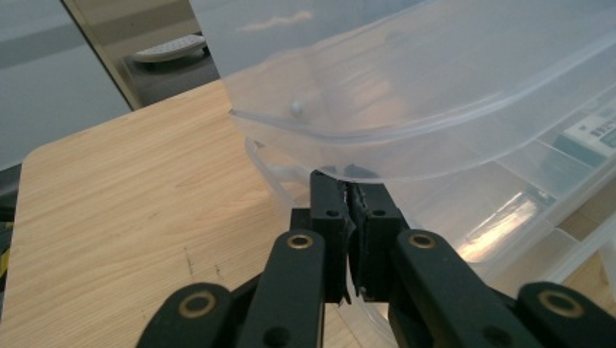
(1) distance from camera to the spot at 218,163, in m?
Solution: 0.356 metres
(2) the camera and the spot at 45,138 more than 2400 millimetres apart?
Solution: no
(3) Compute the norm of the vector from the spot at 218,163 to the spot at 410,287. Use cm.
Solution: 31.8 centimetres
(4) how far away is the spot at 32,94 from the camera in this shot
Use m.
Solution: 1.128 metres
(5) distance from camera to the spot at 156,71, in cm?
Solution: 177.7 centimetres
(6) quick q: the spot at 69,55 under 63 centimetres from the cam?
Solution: no
